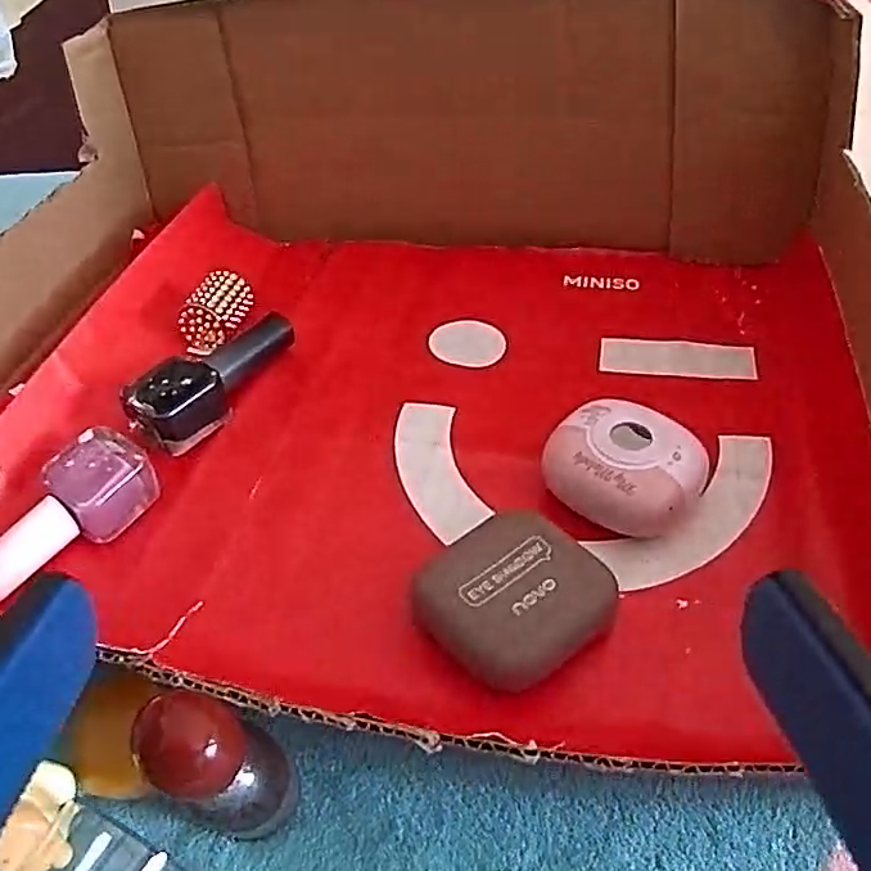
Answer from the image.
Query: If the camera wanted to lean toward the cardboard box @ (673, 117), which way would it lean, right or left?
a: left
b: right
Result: b
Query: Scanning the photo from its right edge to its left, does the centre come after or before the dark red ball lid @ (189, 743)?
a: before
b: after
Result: a
